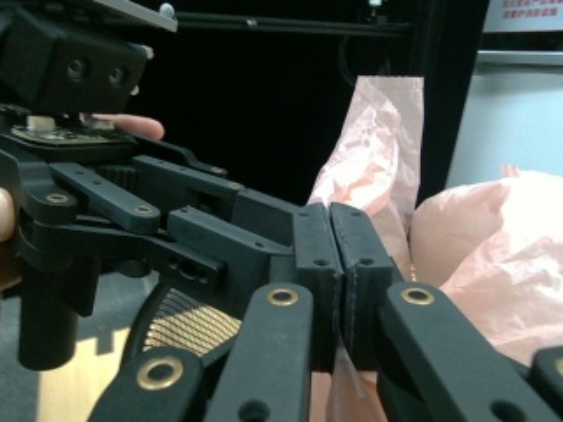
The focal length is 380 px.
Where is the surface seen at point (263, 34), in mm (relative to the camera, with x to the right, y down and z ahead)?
(-63, -608, 1312)

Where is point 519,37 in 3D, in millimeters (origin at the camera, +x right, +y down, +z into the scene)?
(901, -655, 1409)

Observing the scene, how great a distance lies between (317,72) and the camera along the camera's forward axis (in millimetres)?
1472

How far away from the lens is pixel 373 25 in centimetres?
141.8

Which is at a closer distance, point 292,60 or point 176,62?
point 176,62

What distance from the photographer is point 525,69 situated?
1.431 m

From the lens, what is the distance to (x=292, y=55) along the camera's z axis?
1.393 m

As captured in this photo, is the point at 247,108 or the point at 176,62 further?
the point at 247,108

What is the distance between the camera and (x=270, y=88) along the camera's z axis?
141.2 centimetres

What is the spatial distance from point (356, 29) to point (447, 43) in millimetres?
358

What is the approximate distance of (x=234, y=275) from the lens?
0.132 metres

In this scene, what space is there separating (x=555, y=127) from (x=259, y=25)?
1133 mm

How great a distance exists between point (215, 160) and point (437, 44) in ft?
3.130

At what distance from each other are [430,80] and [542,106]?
0.425 metres

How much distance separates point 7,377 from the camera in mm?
1188

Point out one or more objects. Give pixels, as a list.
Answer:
- bag (556, 264)
- bin (187, 324)

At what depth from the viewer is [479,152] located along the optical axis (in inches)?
65.80

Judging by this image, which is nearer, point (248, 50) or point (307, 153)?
point (248, 50)
